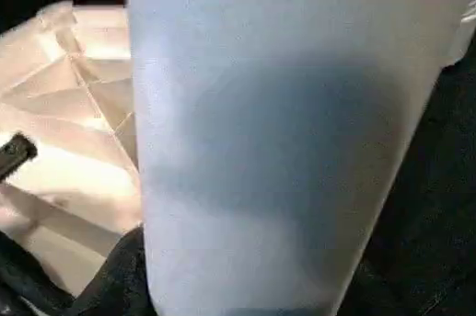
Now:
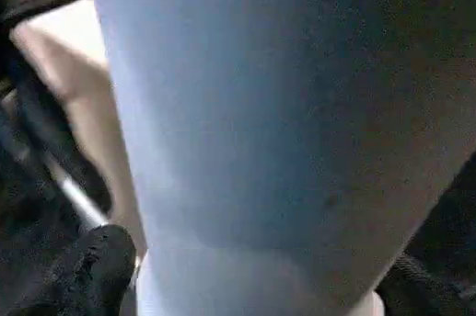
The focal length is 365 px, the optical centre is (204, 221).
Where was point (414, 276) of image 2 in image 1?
on the gripper
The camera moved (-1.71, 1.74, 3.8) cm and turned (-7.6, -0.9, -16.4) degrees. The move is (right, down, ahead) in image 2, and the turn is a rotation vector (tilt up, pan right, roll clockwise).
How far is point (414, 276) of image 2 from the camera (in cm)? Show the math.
In image 1: it moves with the camera, so can't triangulate
Estimated depth ≈ 7.8 cm
